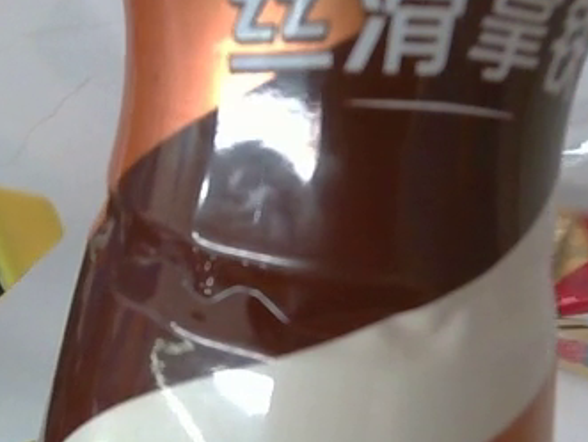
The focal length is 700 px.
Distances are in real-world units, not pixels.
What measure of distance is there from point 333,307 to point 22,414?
0.438 metres

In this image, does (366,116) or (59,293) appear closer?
(366,116)

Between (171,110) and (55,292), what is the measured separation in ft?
1.480

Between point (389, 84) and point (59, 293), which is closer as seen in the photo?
point (389, 84)

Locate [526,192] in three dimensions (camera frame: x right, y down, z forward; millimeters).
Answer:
(21, -3, 63)

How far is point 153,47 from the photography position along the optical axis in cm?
6.3

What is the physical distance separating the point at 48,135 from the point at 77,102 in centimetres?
3.7

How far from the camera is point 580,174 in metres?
0.354

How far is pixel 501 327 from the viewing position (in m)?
0.061

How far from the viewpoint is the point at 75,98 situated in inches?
22.82

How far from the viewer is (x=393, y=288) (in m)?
0.057

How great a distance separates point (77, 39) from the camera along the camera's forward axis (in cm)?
62.1

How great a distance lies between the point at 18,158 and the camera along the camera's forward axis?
0.567 meters

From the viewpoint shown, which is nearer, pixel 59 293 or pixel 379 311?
pixel 379 311

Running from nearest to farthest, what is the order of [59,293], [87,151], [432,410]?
[432,410] < [59,293] < [87,151]

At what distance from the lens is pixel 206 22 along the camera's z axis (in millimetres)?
59

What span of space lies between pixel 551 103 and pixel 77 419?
5.1cm

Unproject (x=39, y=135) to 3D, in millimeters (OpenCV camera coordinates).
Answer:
(-212, -71, 572)

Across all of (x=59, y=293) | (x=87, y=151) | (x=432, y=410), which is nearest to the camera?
(x=432, y=410)

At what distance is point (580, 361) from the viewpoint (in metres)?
0.321

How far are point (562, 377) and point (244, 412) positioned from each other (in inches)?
12.79

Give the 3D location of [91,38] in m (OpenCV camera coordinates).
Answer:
(-0.181, -0.163, 0.614)

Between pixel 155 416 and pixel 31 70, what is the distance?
62.9 centimetres
